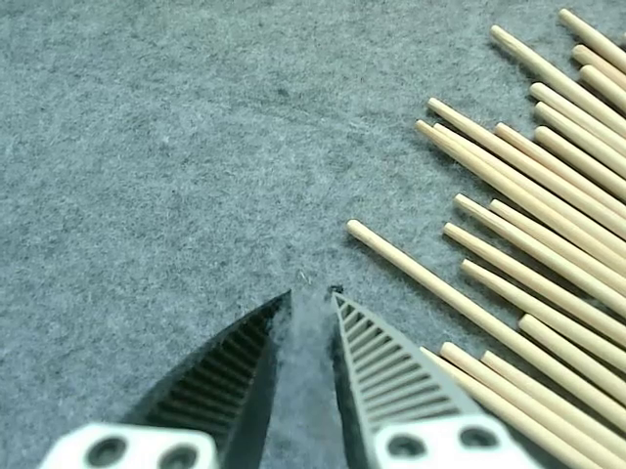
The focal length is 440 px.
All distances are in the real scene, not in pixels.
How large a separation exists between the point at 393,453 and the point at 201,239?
136 millimetres

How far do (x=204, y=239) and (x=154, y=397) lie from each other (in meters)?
0.107

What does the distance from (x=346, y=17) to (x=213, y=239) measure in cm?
13.3

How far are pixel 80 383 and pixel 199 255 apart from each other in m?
0.068

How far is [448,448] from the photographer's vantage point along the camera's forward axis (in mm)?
73

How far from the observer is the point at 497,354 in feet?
0.497

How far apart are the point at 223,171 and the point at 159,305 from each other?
0.065 metres

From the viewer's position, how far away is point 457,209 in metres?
0.174

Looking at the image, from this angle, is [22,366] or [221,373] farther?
[22,366]

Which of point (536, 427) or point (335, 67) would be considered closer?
point (536, 427)

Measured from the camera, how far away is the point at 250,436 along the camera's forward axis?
9.4 centimetres

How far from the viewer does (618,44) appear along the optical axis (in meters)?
0.190

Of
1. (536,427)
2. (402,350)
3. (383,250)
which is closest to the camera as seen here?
(402,350)

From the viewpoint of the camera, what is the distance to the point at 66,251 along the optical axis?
0.201 m

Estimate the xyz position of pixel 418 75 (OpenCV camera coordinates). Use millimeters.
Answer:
(48, -72, 203)

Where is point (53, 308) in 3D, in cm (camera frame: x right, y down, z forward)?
(-11.2, 3.2, 19.1)

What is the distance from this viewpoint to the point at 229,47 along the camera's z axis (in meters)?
0.232

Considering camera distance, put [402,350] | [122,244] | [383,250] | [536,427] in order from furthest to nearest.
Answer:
[122,244], [383,250], [536,427], [402,350]

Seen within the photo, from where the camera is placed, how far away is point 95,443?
0.074 meters

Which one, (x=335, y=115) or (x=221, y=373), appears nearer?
(x=221, y=373)

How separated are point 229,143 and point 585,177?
15.0 centimetres

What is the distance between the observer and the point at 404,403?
86 millimetres

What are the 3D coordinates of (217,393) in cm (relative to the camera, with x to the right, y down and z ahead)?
(-2.0, 3.3, 9.3)
